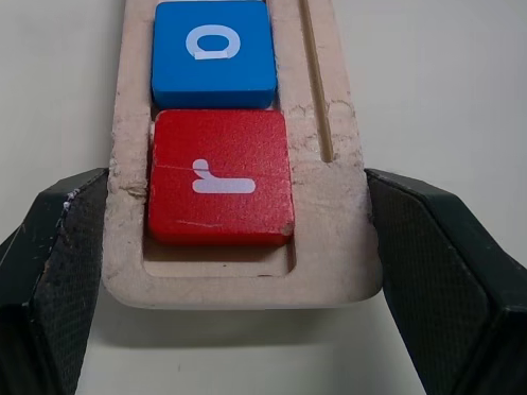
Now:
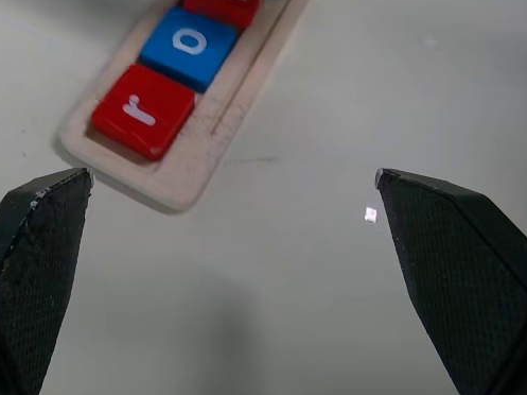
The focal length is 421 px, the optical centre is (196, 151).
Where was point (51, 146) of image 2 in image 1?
hidden
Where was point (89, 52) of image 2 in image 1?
[71, 127]
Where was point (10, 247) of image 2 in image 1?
on the gripper
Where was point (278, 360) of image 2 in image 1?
out of view
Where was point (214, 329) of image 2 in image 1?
out of view
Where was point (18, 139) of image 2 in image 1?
hidden
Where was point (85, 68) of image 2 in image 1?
[78, 153]
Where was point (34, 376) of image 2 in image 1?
on the gripper
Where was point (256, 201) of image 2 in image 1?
hidden
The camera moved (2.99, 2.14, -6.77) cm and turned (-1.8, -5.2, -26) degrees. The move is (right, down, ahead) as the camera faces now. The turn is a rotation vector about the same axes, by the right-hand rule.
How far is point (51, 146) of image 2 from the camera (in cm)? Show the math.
In image 1: hidden, so can't triangulate
Estimated depth ≈ 16.1 cm
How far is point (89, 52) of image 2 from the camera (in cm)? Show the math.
In image 1: (71, 127)
Lens distortion: small
Corrected for the turn = (71, 127) rotated by (1.8, 5.2, 26) degrees = (135, 72)
Shift in x = 135 - 89 = 46 px
Pixels from centre = 135 - 196 = -61 px
Depth = (focal length × move right - pixels from centre × move ahead) / shift = (421 × 2.99 - (-61) × (-6.77)) / 46 = (1258.79 - 412.97) / 46 = 845.82 / 46 = 18.4 cm
